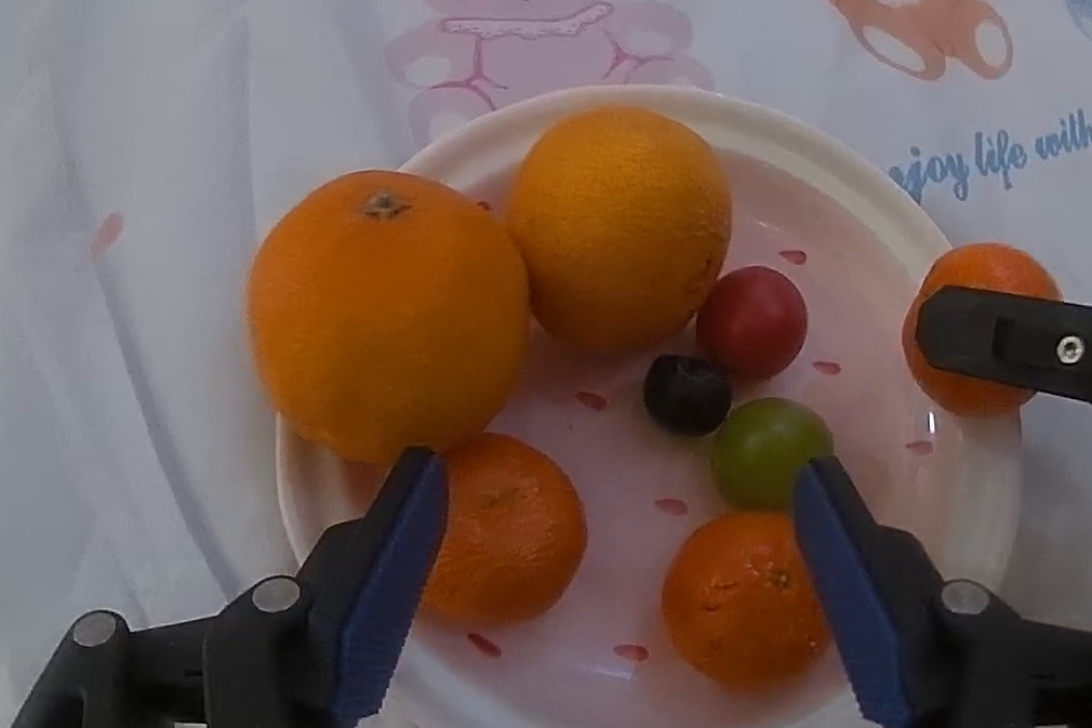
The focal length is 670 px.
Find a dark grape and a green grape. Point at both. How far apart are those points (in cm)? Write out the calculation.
Dark grape: pixel (686, 394), depth ≈ 17.3 cm
Green grape: pixel (769, 453), depth ≈ 15.7 cm
Offset across the image ≈ 2.3 cm
Depth offset = 17.3 - 15.7 = 1.6 cm
Straight-line distance = √(offset across the image² + depth offset²) = √(2.3² + 1.6²) = 2.8 cm
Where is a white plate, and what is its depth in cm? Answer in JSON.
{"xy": [442, 727], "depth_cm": 11.8}
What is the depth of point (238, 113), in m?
0.185
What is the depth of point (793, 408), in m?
0.163
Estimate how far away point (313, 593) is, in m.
0.074
